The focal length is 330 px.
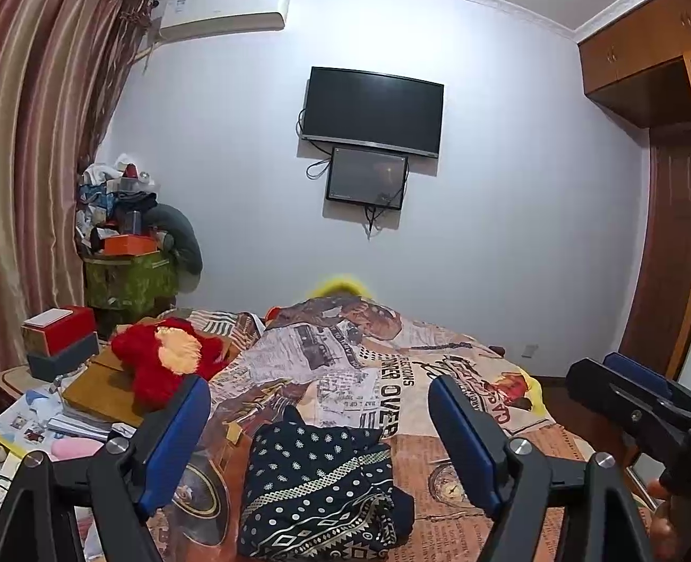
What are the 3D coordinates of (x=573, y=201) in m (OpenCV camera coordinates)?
(1.500, -0.530, 1.698)

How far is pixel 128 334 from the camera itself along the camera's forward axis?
1.976 feet

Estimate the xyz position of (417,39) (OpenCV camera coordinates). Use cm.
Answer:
(46.1, -145.0, 153.1)

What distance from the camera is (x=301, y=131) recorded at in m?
1.604

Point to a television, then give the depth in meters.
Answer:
[372, 110], 1.564 meters

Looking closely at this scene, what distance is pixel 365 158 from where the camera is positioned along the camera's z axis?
5.318 feet

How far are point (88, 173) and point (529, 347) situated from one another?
2.961 meters

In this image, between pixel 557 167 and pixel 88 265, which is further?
pixel 557 167

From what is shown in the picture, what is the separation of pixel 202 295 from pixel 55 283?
898mm

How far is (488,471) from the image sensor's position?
7.0 centimetres

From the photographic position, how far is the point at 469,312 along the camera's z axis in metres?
1.844

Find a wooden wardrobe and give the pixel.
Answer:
(664, 163)

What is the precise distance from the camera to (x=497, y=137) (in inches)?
64.59

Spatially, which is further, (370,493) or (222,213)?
(222,213)

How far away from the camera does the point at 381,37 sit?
1535 mm

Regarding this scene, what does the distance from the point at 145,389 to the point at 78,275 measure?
4.320 ft

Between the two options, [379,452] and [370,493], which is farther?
[379,452]

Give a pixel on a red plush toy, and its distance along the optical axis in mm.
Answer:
(160, 360), 591 mm

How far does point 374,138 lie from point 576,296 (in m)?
1.662

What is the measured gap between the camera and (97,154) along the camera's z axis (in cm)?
156.1
